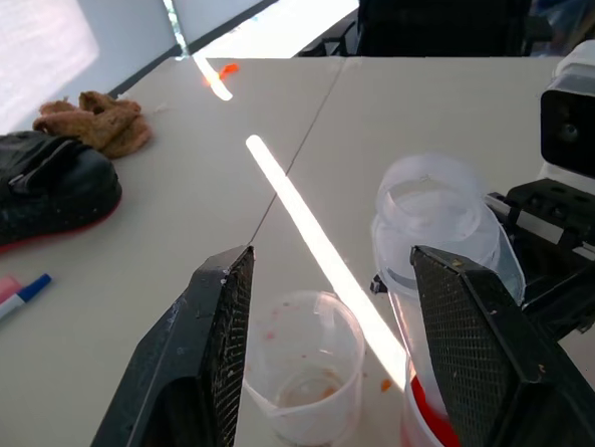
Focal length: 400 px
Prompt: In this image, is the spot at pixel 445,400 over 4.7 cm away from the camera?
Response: yes

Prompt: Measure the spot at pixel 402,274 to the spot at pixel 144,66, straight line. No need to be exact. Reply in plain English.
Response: It's about 105 cm.

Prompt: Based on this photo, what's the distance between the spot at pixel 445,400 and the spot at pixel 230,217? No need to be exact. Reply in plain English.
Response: About 38 cm apart.

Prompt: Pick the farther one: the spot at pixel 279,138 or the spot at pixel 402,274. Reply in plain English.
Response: The farther one is the spot at pixel 279,138.

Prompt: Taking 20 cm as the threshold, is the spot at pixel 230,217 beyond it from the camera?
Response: yes

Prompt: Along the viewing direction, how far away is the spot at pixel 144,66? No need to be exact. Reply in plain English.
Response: Estimated at 100 cm.

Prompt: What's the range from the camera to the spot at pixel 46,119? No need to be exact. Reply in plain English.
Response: 52 cm.

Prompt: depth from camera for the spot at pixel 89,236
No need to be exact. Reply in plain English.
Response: 46 cm.

